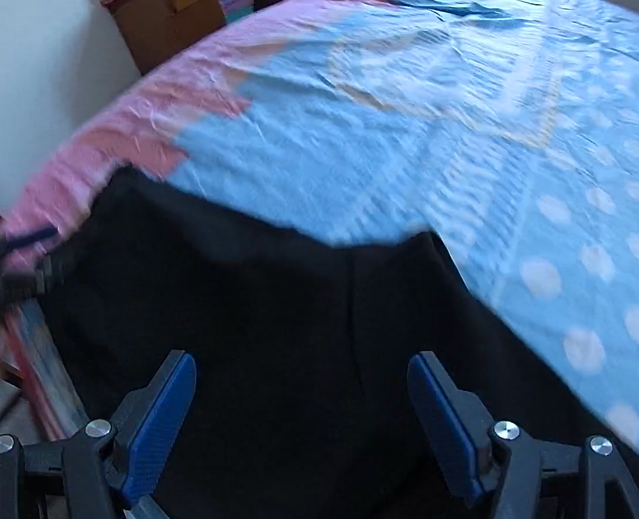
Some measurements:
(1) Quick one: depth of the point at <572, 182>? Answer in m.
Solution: 0.258 m
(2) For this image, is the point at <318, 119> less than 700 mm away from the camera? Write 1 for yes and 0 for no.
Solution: 1
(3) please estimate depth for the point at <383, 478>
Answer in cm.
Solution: 16.2 cm
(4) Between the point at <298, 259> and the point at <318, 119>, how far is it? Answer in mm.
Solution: 214 mm
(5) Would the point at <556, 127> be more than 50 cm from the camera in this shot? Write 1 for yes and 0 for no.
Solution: 0
